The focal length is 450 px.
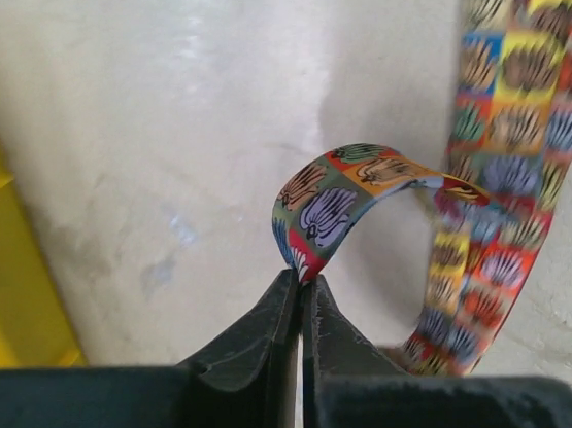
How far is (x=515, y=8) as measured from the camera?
0.465 feet

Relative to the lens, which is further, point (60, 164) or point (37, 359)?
point (37, 359)

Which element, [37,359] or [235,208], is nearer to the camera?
[235,208]

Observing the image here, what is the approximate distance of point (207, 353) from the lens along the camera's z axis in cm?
8.3

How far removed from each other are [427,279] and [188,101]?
0.139 m

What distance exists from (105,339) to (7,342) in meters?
0.072

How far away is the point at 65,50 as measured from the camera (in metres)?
0.194

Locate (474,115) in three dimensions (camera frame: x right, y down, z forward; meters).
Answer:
(0.072, -0.038, 0.164)

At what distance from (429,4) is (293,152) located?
3.15 inches

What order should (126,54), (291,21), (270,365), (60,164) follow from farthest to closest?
(60,164) → (126,54) → (291,21) → (270,365)

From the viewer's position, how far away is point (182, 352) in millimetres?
292

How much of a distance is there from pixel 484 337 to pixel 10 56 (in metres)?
0.248

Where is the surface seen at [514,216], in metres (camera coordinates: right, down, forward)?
(0.095, 0.001, 0.176)

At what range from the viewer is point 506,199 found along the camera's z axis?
0.174 m

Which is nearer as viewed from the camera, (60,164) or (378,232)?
(378,232)

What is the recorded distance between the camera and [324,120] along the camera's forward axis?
0.184 meters

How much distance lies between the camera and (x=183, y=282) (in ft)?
0.837

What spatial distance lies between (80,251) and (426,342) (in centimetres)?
19.5

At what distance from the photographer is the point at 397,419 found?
31 millimetres

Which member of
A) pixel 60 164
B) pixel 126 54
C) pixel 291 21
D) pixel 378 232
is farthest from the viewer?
pixel 60 164

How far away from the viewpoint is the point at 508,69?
0.495 ft

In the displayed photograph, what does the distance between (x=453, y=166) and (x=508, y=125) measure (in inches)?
1.04

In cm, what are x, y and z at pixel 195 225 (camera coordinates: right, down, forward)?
(-4.5, 0.6, 23.1)
